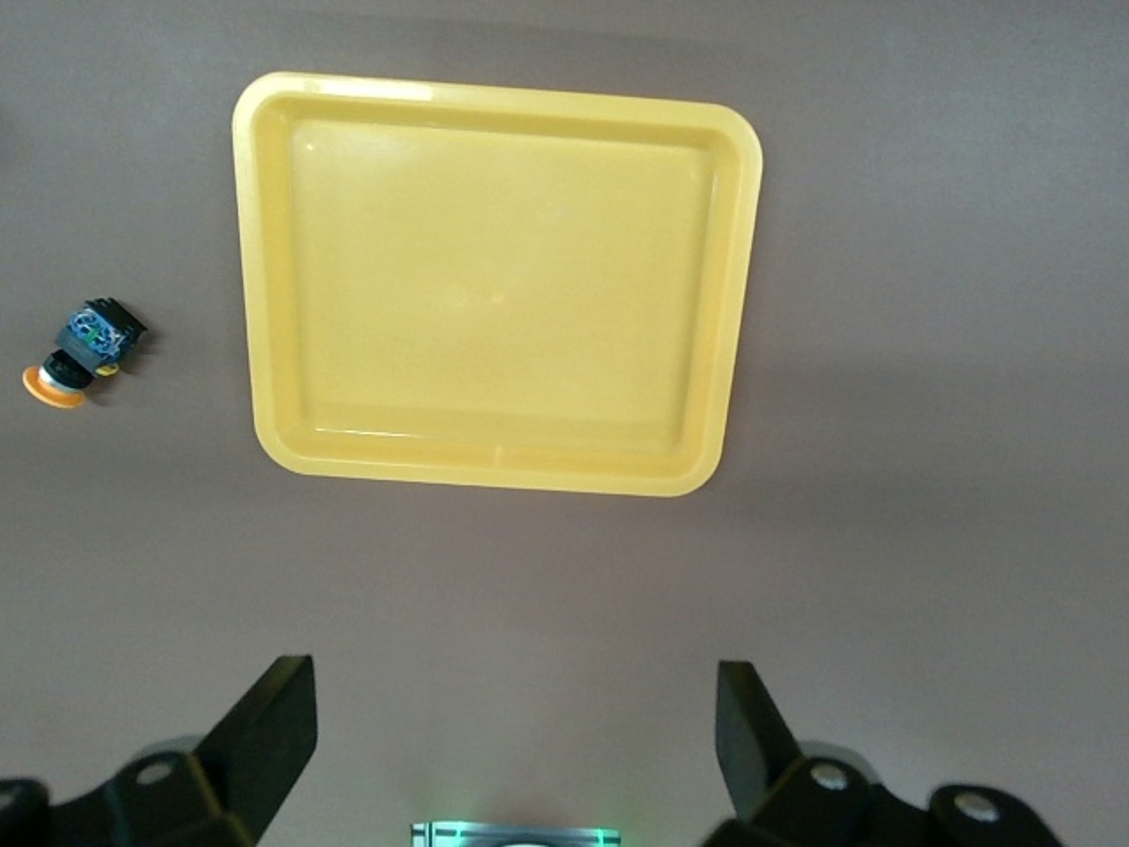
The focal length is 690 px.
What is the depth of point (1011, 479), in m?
0.52
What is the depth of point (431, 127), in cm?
44.7
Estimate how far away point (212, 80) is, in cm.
44.0
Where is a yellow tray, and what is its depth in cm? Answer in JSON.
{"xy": [494, 283], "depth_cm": 47.8}
